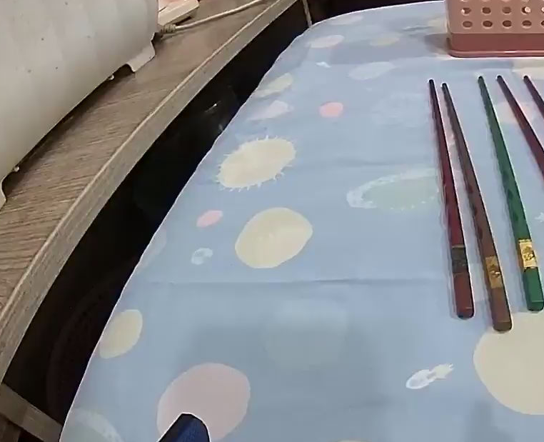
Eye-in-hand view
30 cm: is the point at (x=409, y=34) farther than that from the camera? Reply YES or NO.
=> YES.
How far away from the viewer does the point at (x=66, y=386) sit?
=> About 51.7 cm.
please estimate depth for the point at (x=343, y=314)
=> About 20.3 cm.
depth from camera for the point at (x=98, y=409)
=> About 21.4 cm.
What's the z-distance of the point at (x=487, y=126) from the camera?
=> About 28.0 cm.
